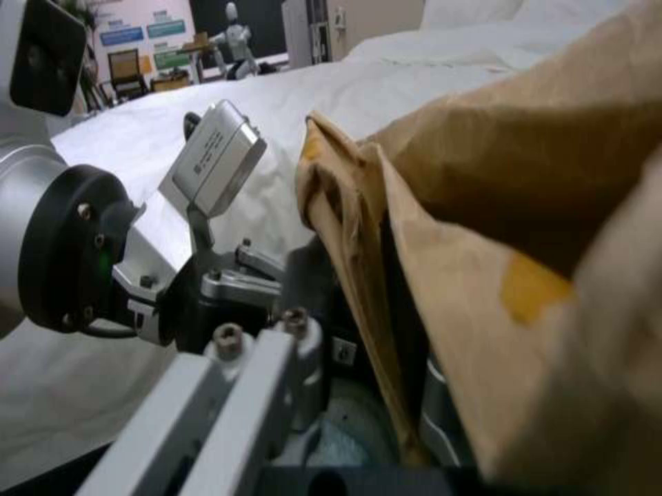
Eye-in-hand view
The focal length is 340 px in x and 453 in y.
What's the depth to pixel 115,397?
The depth is 444 mm.
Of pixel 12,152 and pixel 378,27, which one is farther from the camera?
Pixel 378,27 is farther.
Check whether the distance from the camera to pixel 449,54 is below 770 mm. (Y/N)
N
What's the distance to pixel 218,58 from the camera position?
About 4406 mm.
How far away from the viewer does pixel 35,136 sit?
It's roughly 196 mm from the lens.
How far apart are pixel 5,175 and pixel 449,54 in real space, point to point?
Roughly 1019 mm.
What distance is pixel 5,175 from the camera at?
Approximately 184 mm.
